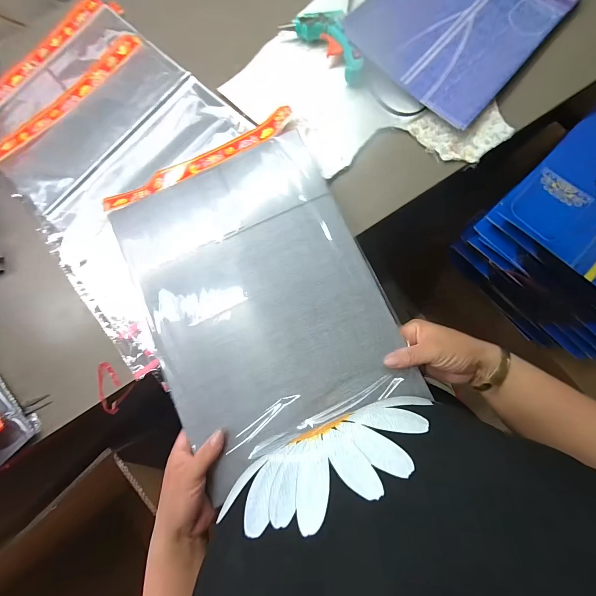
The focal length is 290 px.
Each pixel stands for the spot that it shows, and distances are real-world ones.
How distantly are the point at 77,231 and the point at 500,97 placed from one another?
626 millimetres

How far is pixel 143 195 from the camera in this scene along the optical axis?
40.3 centimetres

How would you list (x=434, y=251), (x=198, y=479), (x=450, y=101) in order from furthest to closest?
(x=434, y=251), (x=450, y=101), (x=198, y=479)

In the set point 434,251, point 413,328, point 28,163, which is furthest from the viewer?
point 434,251

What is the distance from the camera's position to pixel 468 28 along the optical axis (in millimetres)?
405

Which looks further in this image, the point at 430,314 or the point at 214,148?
the point at 430,314

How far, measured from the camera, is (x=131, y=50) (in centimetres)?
45.3

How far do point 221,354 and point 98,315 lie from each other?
0.191 metres

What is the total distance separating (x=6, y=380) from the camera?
0.382m

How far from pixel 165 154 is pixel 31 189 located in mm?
204

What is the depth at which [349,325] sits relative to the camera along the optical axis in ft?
1.124

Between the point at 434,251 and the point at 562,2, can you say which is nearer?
the point at 562,2

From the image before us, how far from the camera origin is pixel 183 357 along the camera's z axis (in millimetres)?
337

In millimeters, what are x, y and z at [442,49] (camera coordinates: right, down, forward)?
(202, -348, 401)

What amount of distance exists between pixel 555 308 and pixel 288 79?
54.0 cm

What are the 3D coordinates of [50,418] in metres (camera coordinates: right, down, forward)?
(-0.319, 0.156, 0.371)

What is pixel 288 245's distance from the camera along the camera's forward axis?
357 millimetres

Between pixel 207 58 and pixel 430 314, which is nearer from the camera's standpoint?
pixel 207 58

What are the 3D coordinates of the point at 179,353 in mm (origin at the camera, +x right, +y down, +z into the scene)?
(-140, 65, 339)

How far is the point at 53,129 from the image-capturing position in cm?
44.1

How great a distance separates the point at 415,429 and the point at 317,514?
3.55 inches

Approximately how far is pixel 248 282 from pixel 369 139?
0.867 ft

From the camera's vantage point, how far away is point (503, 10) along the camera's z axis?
40.7 centimetres
